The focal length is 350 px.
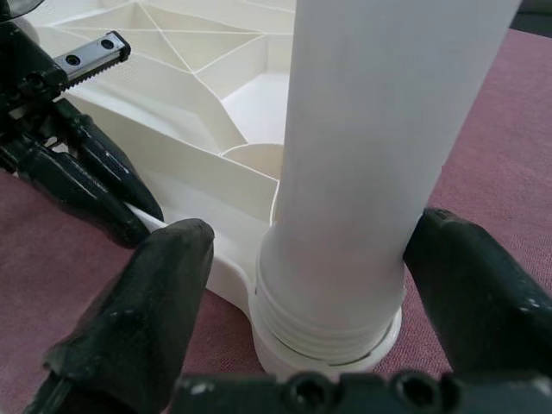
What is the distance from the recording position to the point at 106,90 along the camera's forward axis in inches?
10.64

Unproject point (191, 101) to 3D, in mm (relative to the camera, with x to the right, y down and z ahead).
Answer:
(-62, -70, 250)

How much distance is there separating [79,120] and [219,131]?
0.319 feet

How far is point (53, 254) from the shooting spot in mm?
167

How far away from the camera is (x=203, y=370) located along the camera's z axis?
0.428ft

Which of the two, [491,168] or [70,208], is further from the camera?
[491,168]

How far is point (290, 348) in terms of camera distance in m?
0.103

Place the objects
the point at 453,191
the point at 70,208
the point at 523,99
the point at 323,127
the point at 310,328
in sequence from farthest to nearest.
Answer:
the point at 523,99 → the point at 453,191 → the point at 70,208 → the point at 310,328 → the point at 323,127

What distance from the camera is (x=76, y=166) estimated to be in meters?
0.144

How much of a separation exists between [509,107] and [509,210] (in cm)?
14.8

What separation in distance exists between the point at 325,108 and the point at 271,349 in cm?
7.3

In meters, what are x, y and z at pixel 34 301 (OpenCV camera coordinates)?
(-0.104, 0.043, 0.148)

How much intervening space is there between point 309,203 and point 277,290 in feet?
0.102

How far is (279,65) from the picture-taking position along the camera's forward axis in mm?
320

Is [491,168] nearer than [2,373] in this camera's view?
No

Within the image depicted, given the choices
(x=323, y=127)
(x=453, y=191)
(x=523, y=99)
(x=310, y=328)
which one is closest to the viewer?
(x=323, y=127)

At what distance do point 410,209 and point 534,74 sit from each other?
397mm

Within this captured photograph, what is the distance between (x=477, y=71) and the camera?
0.064 metres

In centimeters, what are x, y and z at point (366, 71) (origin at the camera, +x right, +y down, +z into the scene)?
(1.6, -2.3, 6.2)

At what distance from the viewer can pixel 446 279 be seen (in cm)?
7.6

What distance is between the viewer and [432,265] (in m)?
0.082

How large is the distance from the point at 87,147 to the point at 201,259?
0.104 meters

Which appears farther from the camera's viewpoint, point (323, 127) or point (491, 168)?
point (491, 168)
